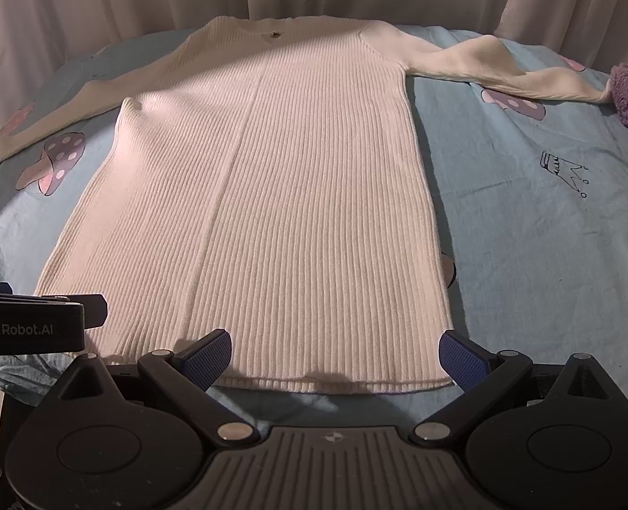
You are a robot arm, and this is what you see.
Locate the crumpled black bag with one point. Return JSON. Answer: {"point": null}
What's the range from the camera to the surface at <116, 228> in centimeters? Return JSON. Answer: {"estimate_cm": 21.3}
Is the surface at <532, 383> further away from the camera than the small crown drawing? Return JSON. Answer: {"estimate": false}
